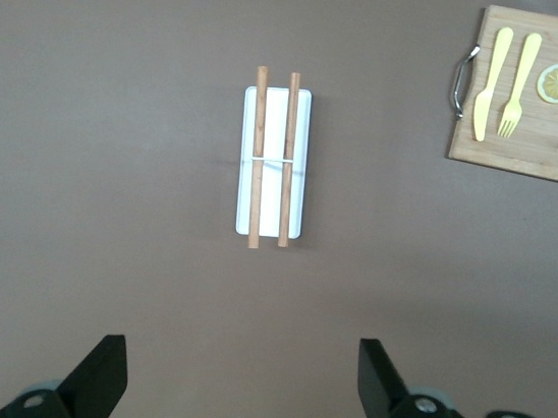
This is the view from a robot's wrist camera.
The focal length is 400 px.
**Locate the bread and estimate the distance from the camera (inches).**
This photo doesn't show any bread.

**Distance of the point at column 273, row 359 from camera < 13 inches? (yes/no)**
No.

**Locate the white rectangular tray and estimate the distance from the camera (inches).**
column 274, row 161, 22.1 inches

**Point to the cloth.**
I can't see the cloth here.

